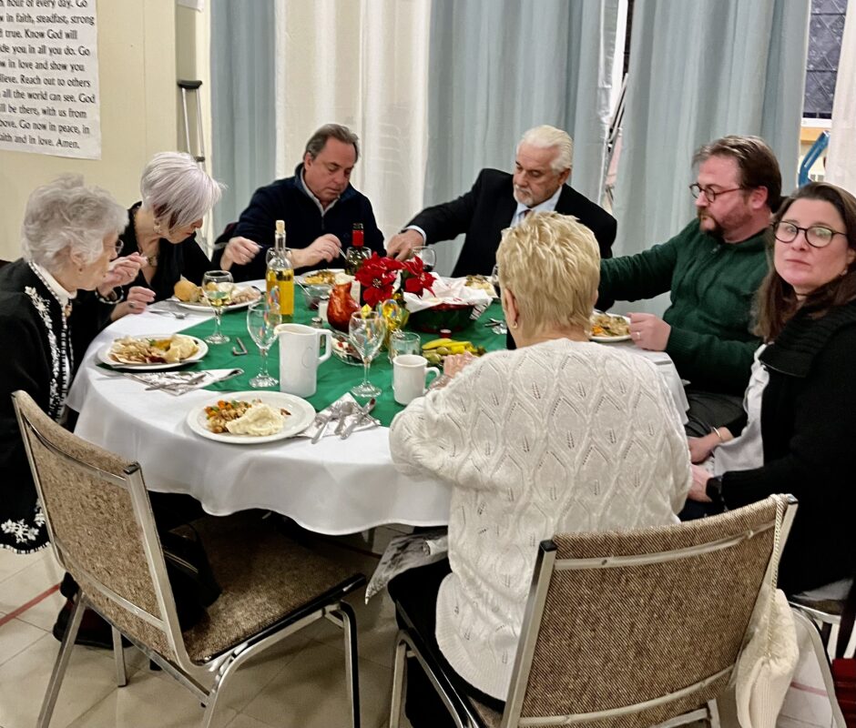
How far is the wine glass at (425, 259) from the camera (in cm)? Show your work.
Opposite edges: (416, 248), (433, 271)
Physical size ≈ 9.9 cm
Size in the image = √((433 - 416)² + (271 - 248)²) = 29 px
Focal length ≈ 810 px
Depth = focal length × physical size / size in the image = 810 × 9.9 / 29 = 276.5 cm
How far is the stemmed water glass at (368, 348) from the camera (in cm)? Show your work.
Opposite edges: (367, 305), (360, 397)
Physical size ≈ 21.4 cm
Size in the image = √((367 - 360)² + (397 - 305)²) = 92 px
Depth = focal length × physical size / size in the image = 810 × 21.4 / 92 = 188.4 cm
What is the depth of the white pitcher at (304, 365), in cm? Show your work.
Opposite edges: (304, 325), (304, 398)
Physical size ≈ 16.6 cm
Size in the image = 398 - 325 = 73 px
Depth = focal length × physical size / size in the image = 810 × 16.6 / 73 = 184.2 cm
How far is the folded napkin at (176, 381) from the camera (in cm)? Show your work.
Opposite edges: (128, 377), (242, 371)
Physical size ≈ 26.8 cm
Size in the image = √((242 - 128)² + (377 - 371)²) = 114 px
Depth = focal length × physical size / size in the image = 810 × 26.8 / 114 = 190.4 cm
